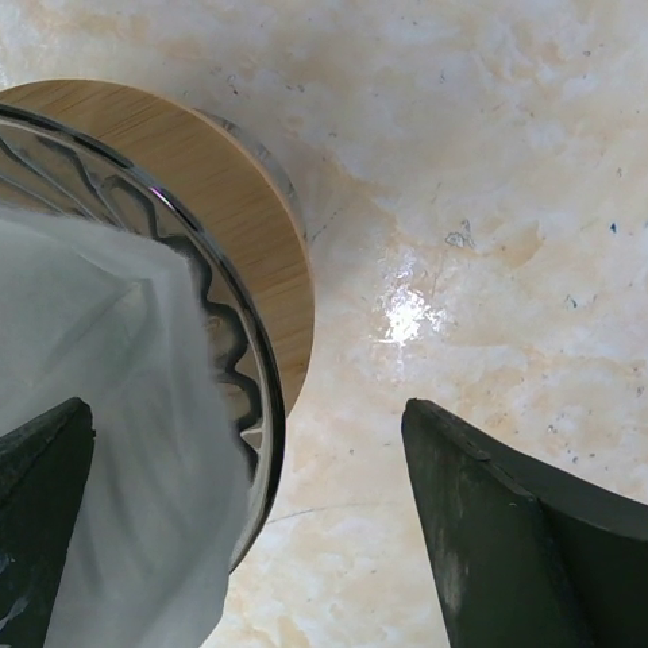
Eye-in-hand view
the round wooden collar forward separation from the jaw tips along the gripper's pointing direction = 0.045 m
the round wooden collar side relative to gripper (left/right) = Left
